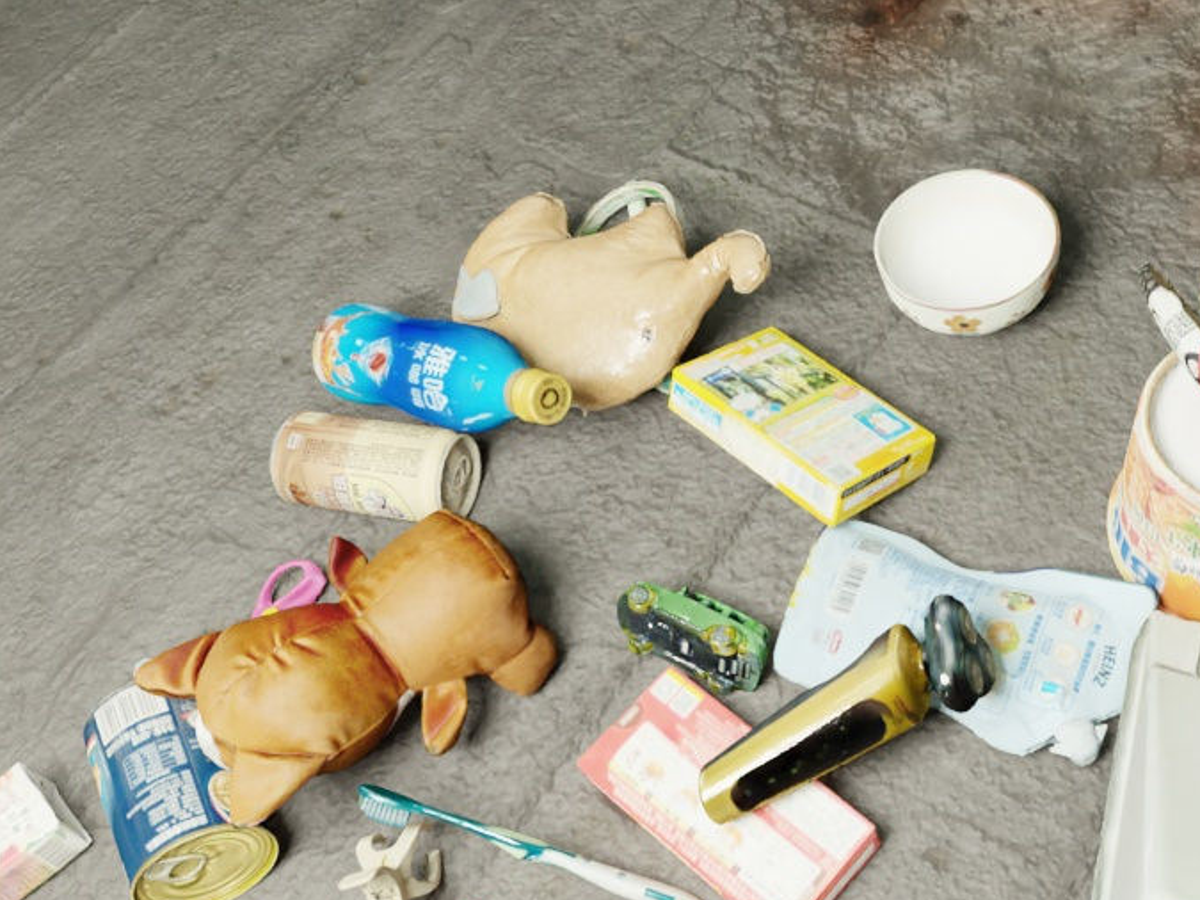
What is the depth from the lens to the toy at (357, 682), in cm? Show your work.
Edge pixels: (220, 760), (517, 564)
Actual size parallel to the image plane: about 19.4 cm
Size in pixels = sqrt((517 - 220)^2 + (760 - 564)^2) = 356 px
Focal length: about 1630 px
Depth = focal length * actual size / size in pixels = 1630 * 19.4 / 356 = 88.8 cm
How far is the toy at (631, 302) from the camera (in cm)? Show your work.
Edge pixels: (457, 276), (769, 276)
Actual size parallel to the image plane: about 19.3 cm
Size in pixels = 769 - 457 = 312 px
Depth = focal length * actual size / size in pixels = 1630 * 19.3 / 312 = 100.8 cm
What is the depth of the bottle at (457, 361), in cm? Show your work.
Edge pixels: (315, 335), (571, 405)
Actual size parallel to the image plane: about 16.0 cm
Size in pixels = sqrt((571 - 315)^2 + (405 - 335)^2) = 265 px
Depth = focal length * actual size / size in pixels = 1630 * 16.0 / 265 = 98.4 cm
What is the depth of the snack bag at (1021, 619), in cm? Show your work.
Edge pixels: (789, 602), (1128, 679)
Actual size parallel to the image plane: about 18.9 cm
Size in pixels = sqrt((1128 - 789)^2 + (679 - 602)^2) = 348 px
Depth = focal length * actual size / size in pixels = 1630 * 18.9 / 348 = 88.5 cm
